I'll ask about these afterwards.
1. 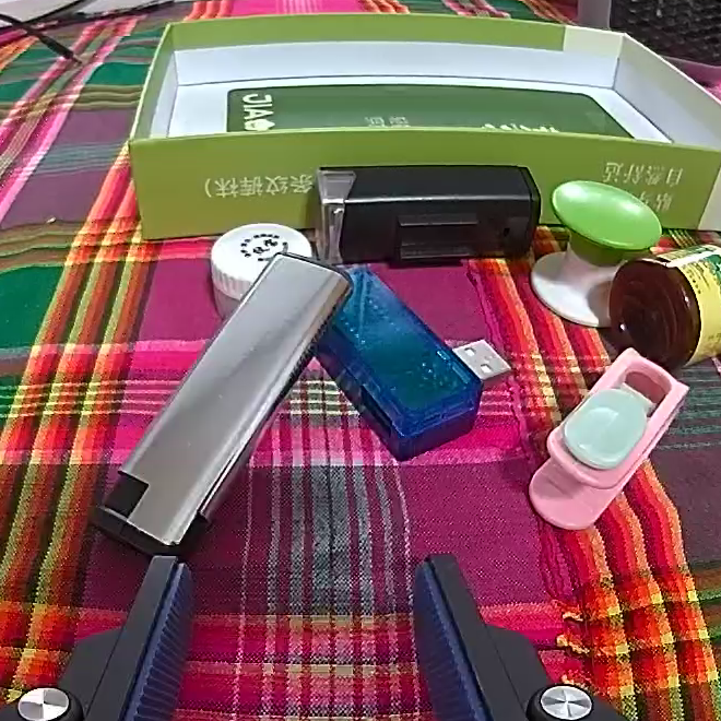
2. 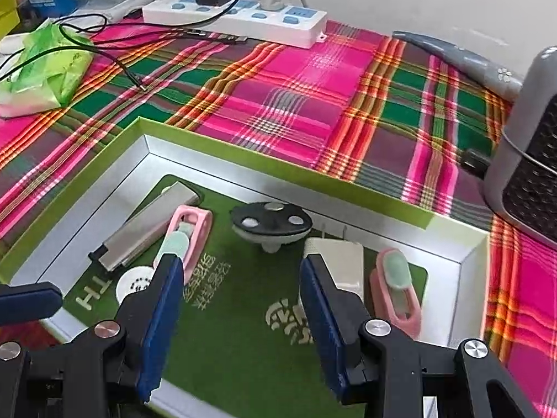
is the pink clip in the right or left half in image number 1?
Right.
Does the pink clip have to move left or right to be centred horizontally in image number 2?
Right.
